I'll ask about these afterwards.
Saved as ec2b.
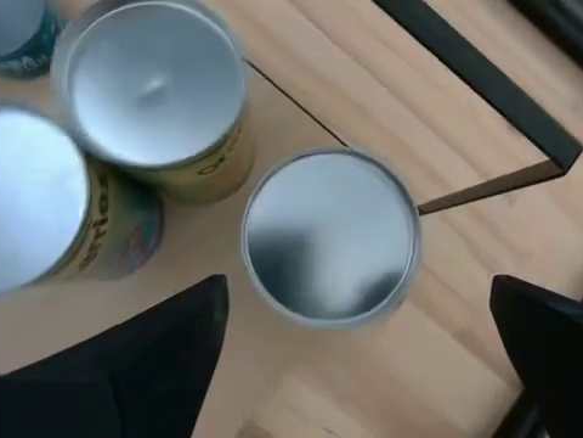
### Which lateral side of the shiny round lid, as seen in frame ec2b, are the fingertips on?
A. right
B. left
A

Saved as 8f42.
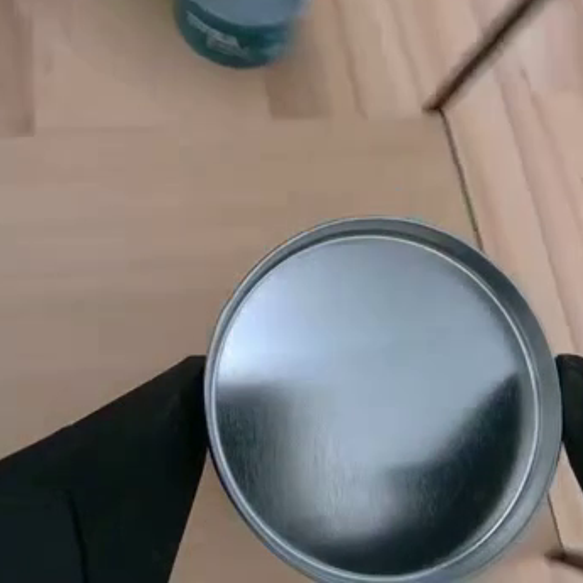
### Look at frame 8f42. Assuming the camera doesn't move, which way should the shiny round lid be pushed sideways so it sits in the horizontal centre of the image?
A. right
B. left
B

